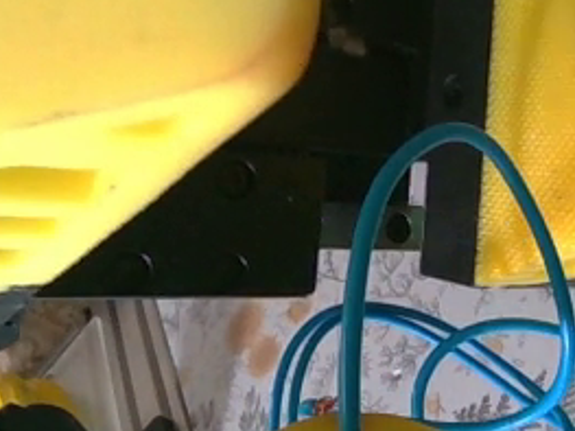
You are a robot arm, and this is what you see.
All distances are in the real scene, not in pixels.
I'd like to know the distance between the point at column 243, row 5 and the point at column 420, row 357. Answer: 42.0 cm.
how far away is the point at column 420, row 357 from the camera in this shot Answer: 46.1 cm.
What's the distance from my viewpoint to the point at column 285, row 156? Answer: 13.7 cm.
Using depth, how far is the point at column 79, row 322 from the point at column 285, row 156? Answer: 70.6 cm.
